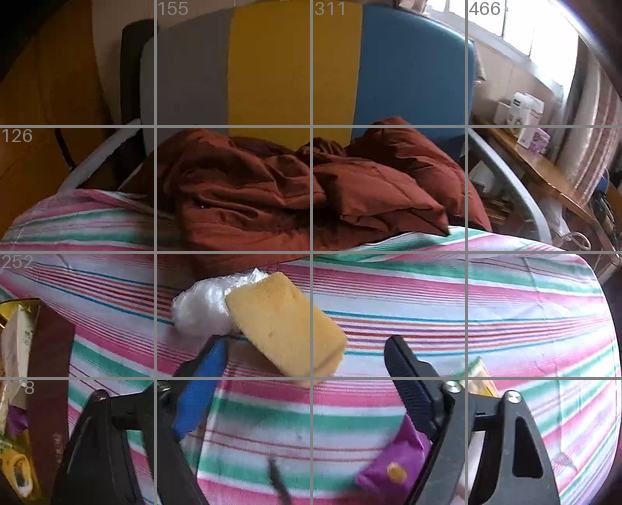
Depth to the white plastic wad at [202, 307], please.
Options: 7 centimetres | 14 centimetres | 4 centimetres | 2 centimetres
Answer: 14 centimetres
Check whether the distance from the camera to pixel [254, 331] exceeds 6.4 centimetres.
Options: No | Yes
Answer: Yes
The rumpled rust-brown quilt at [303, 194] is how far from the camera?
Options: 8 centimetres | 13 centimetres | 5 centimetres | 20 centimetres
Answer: 20 centimetres
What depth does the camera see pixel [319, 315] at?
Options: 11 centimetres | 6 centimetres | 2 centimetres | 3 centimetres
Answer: 11 centimetres
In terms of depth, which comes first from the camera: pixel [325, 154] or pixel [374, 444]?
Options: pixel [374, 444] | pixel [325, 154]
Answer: pixel [374, 444]
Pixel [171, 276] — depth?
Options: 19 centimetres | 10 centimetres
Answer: 19 centimetres
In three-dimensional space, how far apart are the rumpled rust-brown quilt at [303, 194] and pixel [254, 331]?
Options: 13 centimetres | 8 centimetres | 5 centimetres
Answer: 13 centimetres
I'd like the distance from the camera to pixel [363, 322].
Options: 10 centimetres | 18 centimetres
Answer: 18 centimetres
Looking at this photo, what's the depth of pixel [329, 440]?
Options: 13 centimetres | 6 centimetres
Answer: 13 centimetres
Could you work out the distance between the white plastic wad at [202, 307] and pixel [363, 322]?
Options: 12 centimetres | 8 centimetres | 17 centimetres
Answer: 12 centimetres
